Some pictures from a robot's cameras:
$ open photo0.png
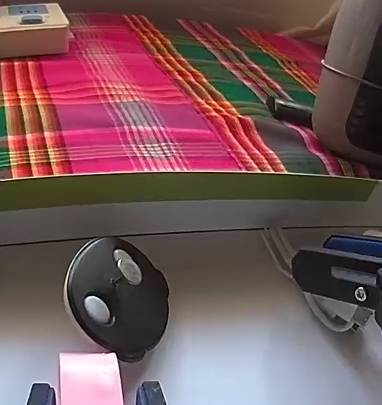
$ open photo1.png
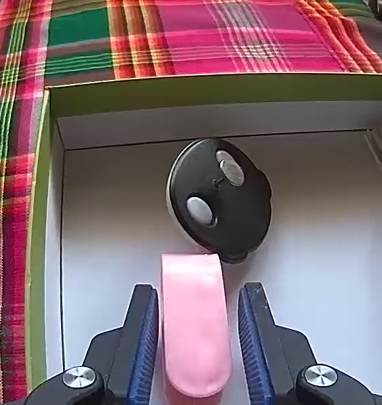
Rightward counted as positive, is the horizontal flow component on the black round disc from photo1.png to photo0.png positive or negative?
negative

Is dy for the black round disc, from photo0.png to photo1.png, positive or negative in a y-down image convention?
negative

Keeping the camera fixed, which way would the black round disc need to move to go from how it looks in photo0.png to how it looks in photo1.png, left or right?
right

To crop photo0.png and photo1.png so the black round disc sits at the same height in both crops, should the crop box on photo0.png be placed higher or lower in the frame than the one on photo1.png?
lower

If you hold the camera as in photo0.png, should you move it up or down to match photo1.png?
down

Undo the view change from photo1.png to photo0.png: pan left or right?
left

